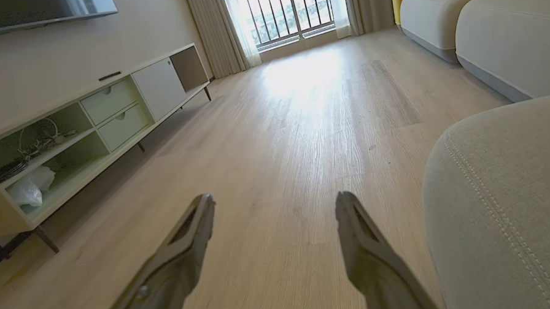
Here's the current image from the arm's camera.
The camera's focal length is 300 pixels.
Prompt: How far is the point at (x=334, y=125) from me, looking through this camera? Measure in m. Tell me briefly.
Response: The camera is separated from the point at (x=334, y=125) by 1.396 meters.

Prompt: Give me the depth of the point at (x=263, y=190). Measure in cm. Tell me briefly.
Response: The z-distance from the camera to the point at (x=263, y=190) is 110.5 centimeters.

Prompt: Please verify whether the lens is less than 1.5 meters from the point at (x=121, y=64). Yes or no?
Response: No.

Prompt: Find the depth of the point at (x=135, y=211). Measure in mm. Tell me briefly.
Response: Seen from the camera, the point at (x=135, y=211) lies at a depth of 1288 millimeters.

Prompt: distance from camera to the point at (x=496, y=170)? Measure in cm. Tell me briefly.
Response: In this image, the depth of the point at (x=496, y=170) is roughly 33.0 centimeters.

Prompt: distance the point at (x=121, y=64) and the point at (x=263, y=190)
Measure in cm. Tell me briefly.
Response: The distance separating the point at (x=121, y=64) and the point at (x=263, y=190) is roughly 165.3 centimeters.

